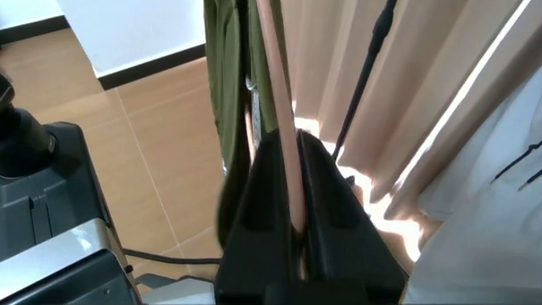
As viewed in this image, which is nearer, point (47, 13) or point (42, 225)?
point (42, 225)

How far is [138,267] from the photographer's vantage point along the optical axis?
1.081 metres

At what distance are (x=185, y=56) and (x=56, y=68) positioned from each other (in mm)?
804

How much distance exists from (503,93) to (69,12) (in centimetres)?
169.2

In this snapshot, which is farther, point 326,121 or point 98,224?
point 326,121

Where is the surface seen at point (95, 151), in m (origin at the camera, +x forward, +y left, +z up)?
(1.409, 0.860, 0.006)

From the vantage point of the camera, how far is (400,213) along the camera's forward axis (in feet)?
3.714

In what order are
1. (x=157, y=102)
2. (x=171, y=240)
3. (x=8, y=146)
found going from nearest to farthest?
(x=8, y=146) → (x=171, y=240) → (x=157, y=102)

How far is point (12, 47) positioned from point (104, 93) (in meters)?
0.910

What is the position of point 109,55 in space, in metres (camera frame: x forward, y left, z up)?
(1.590, 0.894, 0.539)

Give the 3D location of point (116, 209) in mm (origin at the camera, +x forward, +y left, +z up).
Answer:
(1228, 661, -243)

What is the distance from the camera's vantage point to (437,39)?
658 mm

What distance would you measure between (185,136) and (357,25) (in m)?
0.947

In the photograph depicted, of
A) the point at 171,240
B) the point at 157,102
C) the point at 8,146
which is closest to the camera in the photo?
the point at 8,146

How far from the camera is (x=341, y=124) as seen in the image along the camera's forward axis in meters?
1.198

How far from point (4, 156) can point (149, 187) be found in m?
0.928

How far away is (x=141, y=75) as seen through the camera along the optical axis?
171.1 cm

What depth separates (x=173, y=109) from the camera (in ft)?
5.079

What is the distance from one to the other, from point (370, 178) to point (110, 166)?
1174 mm

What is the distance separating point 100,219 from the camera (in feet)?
1.299

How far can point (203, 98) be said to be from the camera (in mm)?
1592

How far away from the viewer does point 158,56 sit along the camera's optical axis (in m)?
1.778

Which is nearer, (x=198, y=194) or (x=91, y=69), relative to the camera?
(x=198, y=194)
